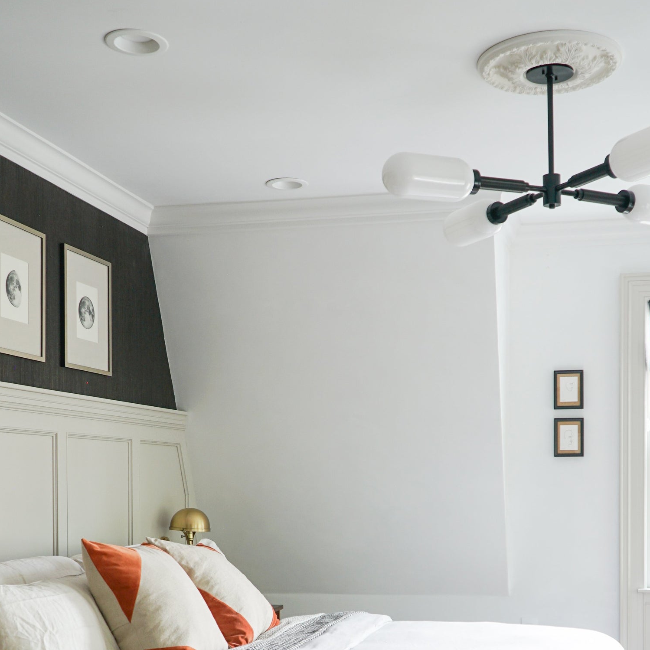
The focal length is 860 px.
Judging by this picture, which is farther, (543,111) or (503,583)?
(503,583)

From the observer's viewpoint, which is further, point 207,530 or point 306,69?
point 207,530

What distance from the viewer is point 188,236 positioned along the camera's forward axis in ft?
14.6

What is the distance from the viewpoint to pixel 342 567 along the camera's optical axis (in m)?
4.87

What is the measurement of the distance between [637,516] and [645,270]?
1.35 m

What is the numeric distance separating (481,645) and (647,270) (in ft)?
8.54

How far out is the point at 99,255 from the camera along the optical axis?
398cm

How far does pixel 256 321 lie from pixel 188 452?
0.87 metres

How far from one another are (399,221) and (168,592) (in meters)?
2.21

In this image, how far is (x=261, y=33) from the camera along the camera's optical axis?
2485 millimetres

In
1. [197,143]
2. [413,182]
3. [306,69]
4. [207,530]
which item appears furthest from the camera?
[207,530]

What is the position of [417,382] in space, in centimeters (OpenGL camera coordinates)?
(48, -30, -449)

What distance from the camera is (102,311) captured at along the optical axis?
395 cm

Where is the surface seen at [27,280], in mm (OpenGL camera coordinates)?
(-1164, 174, -3349)

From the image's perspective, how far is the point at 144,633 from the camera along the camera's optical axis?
2685mm

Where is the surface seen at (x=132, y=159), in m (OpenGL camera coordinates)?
(-0.82, 0.70, -3.64)

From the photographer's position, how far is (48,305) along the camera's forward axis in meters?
3.53

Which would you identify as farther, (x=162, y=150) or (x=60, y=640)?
(x=162, y=150)

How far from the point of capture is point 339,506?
15.6 ft

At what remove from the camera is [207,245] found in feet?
14.6

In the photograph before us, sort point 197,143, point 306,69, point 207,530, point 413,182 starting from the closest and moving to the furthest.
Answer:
point 413,182 → point 306,69 → point 197,143 → point 207,530

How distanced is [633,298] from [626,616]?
1.72m

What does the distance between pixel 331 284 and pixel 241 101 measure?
1567mm
